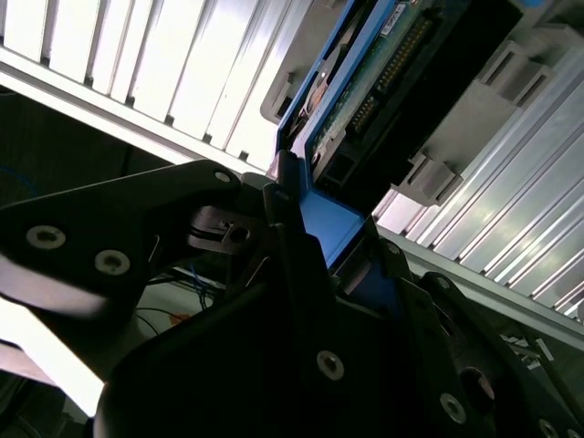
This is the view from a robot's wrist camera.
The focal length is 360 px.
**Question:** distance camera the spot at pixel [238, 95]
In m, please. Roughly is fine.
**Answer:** 0.34 meters or so.

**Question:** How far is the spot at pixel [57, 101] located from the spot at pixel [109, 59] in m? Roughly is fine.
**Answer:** Just about 0.07 meters.

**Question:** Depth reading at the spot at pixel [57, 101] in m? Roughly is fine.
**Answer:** It's roughly 0.34 meters from the lens.

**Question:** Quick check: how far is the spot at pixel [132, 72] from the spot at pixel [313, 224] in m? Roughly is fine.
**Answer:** ~0.29 meters

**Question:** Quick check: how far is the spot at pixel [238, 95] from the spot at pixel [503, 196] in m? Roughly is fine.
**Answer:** It comes to 0.29 meters.

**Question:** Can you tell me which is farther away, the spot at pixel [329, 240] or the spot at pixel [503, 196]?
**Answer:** It's the spot at pixel [503, 196].

